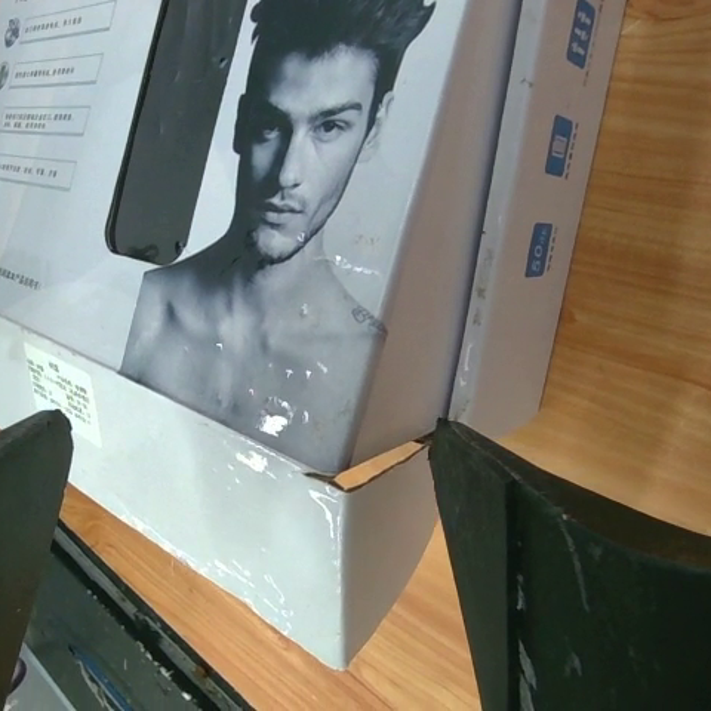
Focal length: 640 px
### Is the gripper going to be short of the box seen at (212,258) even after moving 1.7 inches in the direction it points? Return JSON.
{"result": true}

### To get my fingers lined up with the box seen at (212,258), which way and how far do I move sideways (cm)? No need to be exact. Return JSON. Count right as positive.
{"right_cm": -1}

